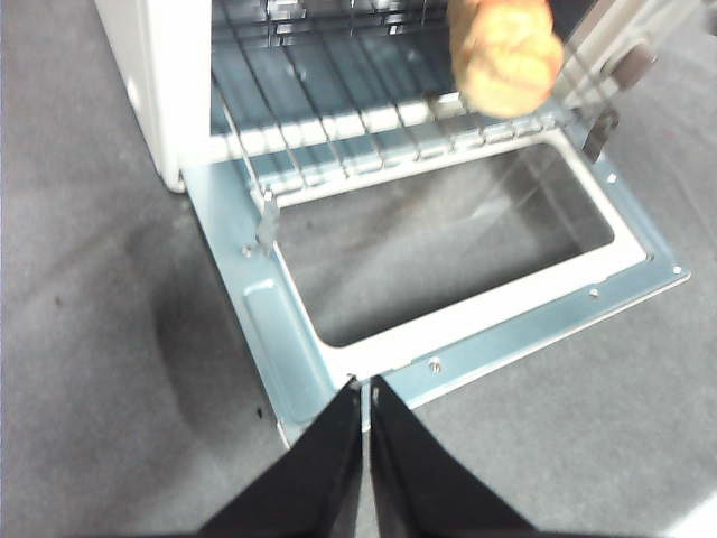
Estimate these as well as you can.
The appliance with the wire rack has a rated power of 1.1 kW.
Input: Find the depth of the surface at (328,37). Answer in centimetres.
Output: About 38.5 centimeters
Input: From where this photo was taken, how far away is the surface at (590,187)? Answer in centimetres.
Output: About 38.3 centimeters
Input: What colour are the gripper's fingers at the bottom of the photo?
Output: The gripper's fingers are black.
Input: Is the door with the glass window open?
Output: Yes, the door is open.
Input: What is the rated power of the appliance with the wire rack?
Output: Its rated power is 1.1 kW.
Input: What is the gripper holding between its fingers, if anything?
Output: Nothing
